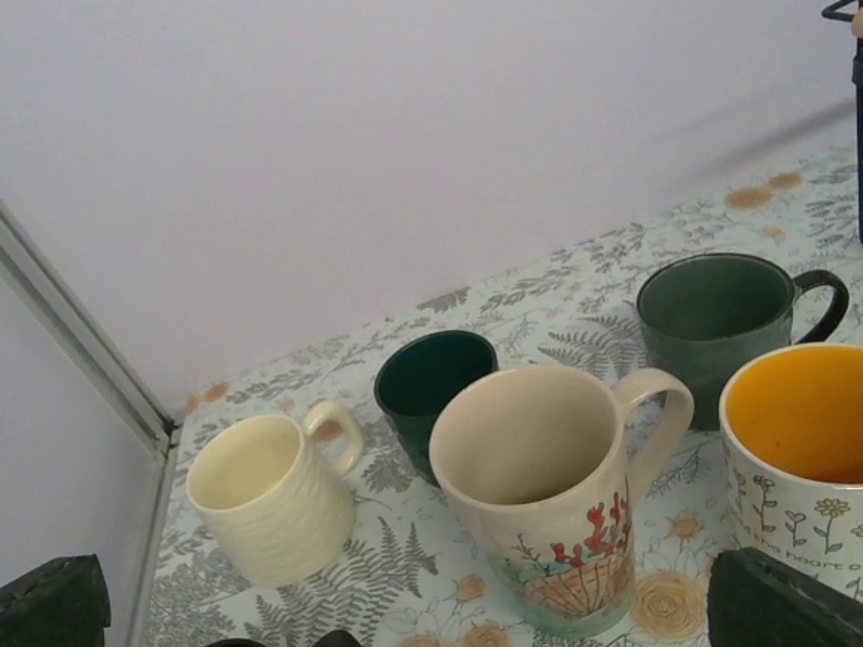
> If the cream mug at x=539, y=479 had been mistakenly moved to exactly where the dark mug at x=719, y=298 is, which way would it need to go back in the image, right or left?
left
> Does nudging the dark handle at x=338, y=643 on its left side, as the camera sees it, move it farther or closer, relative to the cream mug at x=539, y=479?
closer
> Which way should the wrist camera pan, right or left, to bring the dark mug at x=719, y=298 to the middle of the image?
right
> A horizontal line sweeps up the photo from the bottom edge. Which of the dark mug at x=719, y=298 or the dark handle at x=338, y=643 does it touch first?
the dark handle
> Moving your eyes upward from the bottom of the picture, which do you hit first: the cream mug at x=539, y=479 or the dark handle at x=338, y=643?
the dark handle
